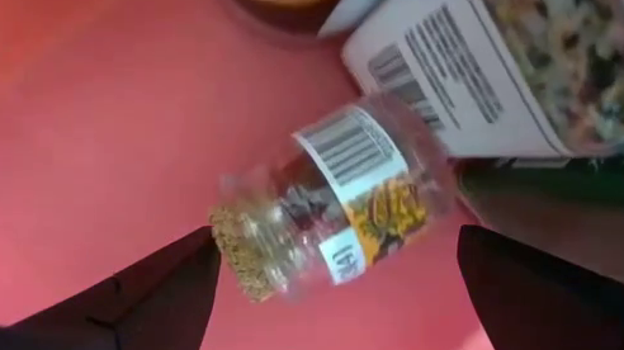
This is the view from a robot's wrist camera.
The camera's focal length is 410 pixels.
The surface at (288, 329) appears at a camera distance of 13.5 cm.
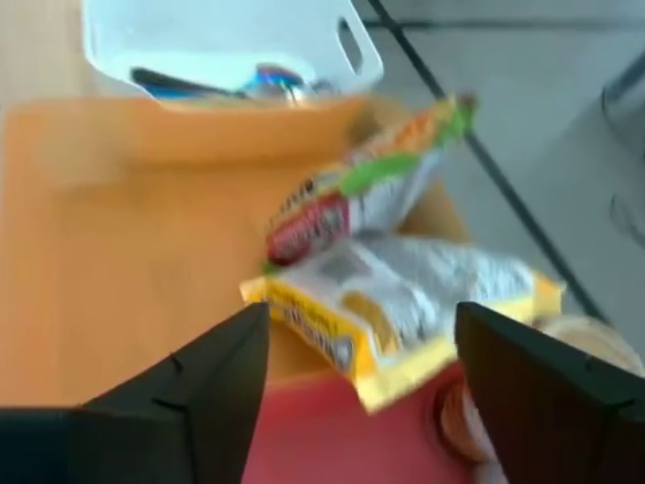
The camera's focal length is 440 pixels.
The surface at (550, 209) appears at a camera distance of 168.8 cm.
